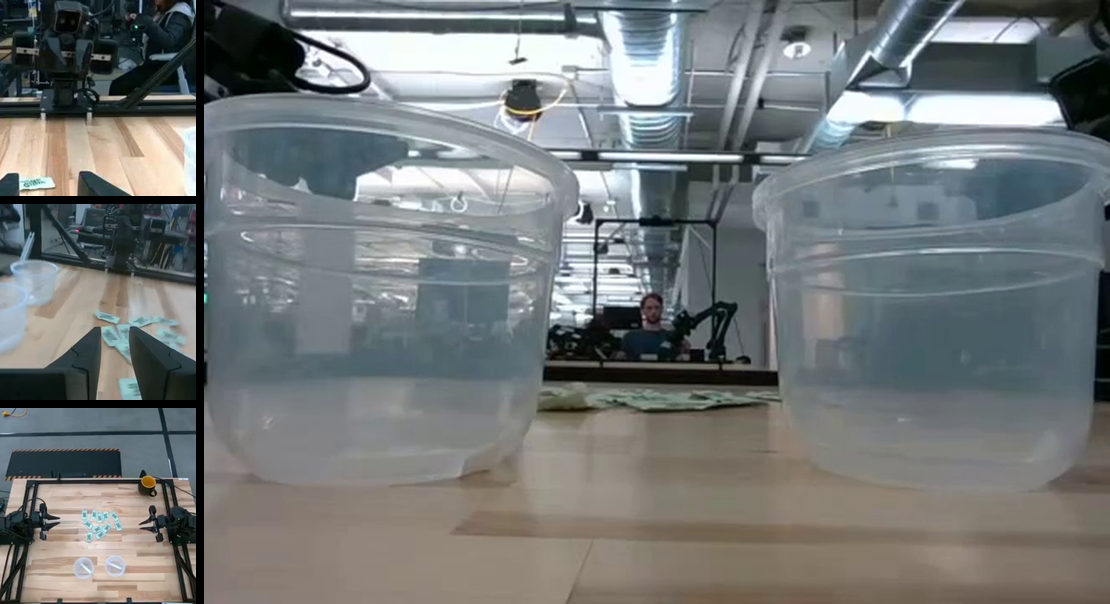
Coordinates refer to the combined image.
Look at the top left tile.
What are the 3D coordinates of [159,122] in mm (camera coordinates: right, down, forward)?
(130, 56, 745)

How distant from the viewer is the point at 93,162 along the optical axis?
0.535 metres

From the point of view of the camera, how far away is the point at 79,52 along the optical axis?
1.785ft

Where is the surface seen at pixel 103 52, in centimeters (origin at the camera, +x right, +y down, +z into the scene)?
(0.7, -8.2, 60.2)

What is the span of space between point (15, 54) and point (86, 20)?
138mm

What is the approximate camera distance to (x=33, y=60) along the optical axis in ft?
1.863

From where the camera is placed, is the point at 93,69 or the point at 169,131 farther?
the point at 169,131

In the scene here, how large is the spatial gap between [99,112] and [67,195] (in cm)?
36.1

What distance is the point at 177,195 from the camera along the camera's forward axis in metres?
0.452

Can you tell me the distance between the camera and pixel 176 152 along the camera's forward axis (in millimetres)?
590

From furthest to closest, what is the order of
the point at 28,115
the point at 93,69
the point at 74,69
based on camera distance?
the point at 28,115 → the point at 93,69 → the point at 74,69

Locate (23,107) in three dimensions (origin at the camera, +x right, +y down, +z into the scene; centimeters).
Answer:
(-18.3, 2.3, 76.9)

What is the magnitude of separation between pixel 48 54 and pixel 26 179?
8.51 inches

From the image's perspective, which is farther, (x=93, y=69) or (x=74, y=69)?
(x=93, y=69)

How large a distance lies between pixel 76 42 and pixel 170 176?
26.4 cm

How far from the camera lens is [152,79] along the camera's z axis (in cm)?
78.4

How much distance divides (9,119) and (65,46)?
250mm

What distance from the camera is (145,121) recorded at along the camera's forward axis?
29.50 inches

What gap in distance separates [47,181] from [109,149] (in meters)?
0.161

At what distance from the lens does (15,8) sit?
11.586 ft

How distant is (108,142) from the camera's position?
24.38 inches

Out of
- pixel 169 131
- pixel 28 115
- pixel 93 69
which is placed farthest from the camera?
pixel 28 115
